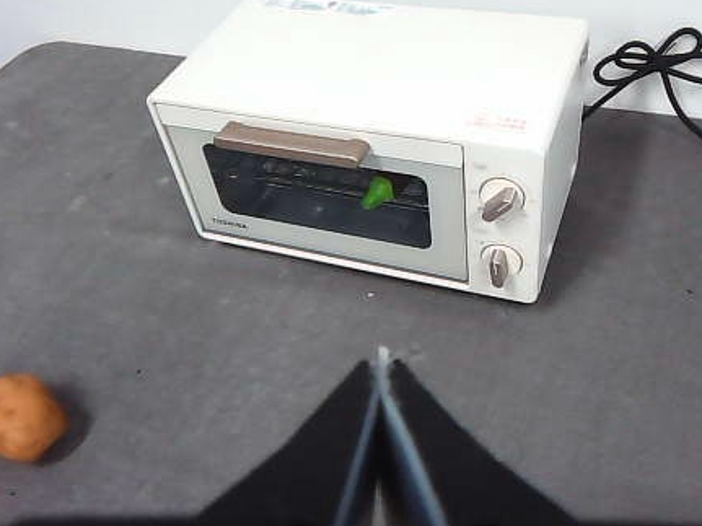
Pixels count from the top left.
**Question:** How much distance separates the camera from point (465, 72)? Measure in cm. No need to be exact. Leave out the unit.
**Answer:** 63

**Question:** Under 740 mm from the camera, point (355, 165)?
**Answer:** Yes.

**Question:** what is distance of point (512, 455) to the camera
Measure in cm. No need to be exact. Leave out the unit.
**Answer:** 60

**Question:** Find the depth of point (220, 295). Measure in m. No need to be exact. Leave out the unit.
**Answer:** 0.75

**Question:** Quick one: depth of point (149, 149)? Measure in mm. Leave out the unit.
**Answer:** 950

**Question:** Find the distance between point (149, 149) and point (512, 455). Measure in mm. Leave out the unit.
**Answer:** 607

